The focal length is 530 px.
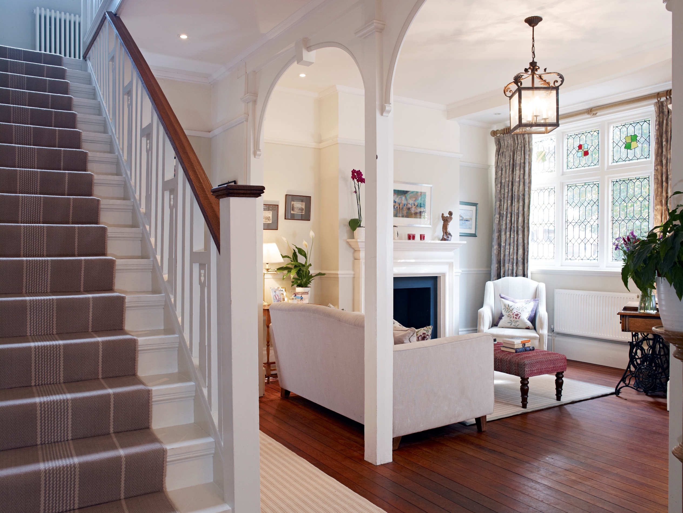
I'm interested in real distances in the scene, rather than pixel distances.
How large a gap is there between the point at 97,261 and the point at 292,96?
12.5 feet

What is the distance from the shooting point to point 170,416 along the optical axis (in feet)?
7.25

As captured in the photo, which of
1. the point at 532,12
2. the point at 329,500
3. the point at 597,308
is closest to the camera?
the point at 329,500

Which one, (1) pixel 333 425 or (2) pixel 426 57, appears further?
(2) pixel 426 57

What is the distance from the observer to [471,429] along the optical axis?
12.8 ft

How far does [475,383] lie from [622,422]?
1.30 metres

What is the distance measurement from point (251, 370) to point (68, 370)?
89cm

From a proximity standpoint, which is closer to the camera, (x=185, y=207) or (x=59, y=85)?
(x=185, y=207)

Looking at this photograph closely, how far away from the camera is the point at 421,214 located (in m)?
6.60

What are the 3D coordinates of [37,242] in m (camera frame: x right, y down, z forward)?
(-1.54, -0.07, 2.71)

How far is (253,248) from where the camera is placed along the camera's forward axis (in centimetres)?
187

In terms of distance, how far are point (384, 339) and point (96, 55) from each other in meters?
3.21

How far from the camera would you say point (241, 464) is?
1852 mm

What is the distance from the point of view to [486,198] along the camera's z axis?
739cm

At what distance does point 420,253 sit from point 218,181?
97.8 inches

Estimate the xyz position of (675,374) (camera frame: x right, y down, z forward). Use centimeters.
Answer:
(113, 40, 182)

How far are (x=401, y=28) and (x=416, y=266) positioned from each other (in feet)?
12.0

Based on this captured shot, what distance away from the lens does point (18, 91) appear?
12.1ft

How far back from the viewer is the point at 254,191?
1835 mm

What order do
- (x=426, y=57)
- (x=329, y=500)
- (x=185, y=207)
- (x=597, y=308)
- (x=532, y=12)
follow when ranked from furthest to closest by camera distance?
(x=597, y=308) → (x=426, y=57) → (x=532, y=12) → (x=329, y=500) → (x=185, y=207)

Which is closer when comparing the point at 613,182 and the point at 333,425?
the point at 333,425

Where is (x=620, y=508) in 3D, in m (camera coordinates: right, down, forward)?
(1.39, 1.25, 2.66)

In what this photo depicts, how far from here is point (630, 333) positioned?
5891 mm
